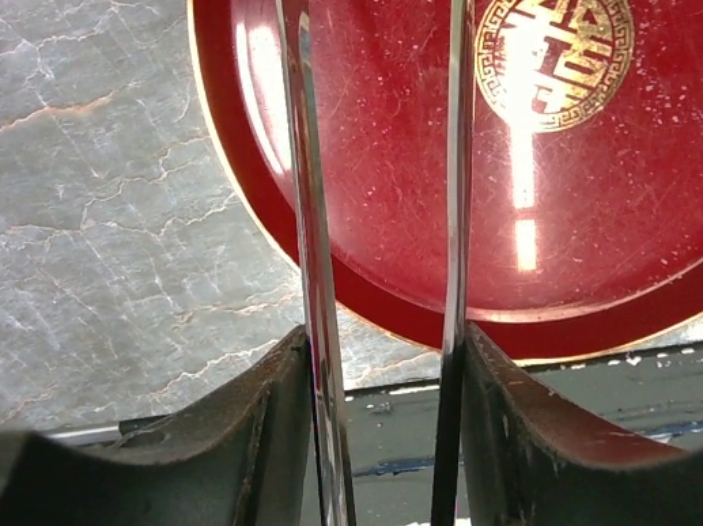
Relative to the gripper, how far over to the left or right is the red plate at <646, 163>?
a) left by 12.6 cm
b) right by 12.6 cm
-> b) right by 12.6 cm
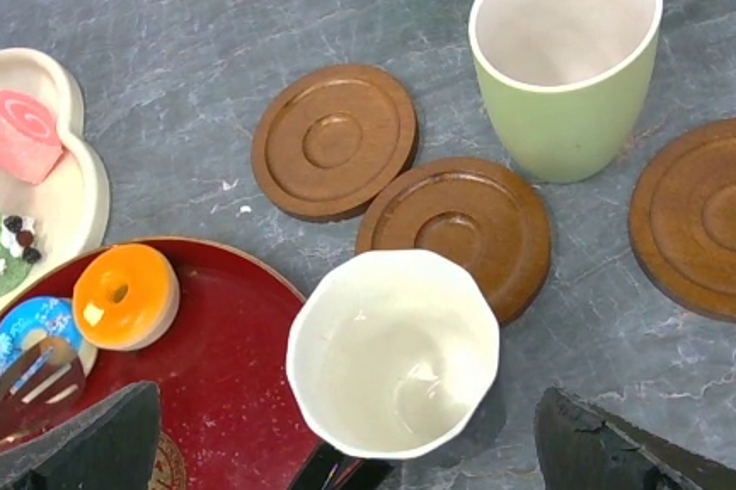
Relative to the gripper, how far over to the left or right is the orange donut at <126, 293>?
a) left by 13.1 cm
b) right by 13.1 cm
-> a) left by 13.1 cm
